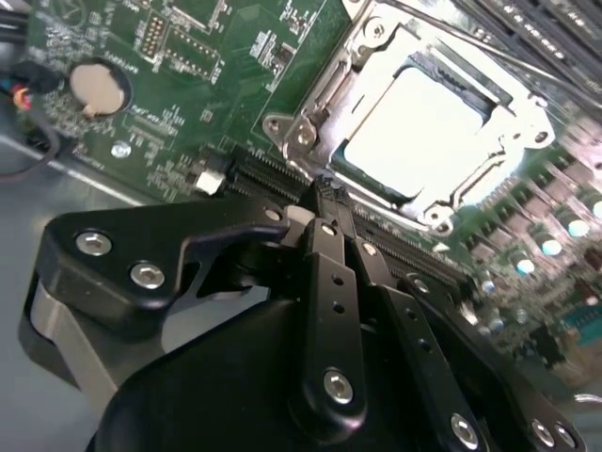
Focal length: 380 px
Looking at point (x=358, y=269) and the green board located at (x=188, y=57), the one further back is the green board located at (x=188, y=57).
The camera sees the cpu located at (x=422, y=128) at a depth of 143 mm.
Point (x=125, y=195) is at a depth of 173 mm.
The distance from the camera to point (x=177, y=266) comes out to 75 mm.
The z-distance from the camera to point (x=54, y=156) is 149 mm.
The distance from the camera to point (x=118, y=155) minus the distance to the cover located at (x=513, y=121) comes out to 22 mm.
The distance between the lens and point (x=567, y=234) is 176 mm.
